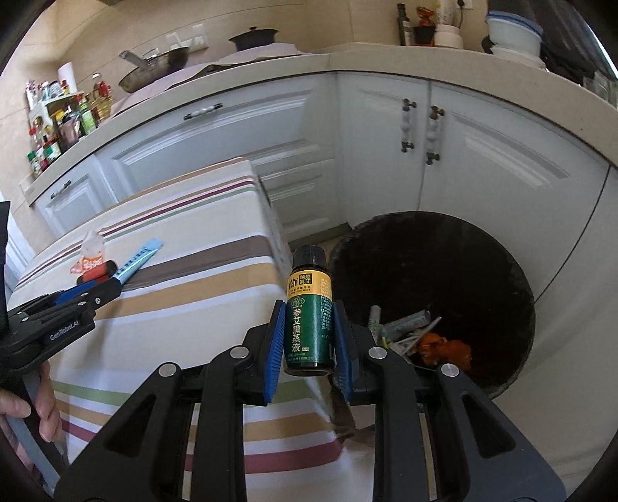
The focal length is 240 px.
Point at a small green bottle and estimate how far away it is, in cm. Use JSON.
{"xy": [308, 338], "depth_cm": 9.9}
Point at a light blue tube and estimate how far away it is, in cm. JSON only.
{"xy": [134, 263], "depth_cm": 20.3}
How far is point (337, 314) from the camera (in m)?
0.10
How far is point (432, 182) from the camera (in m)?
0.44
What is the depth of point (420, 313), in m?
0.35
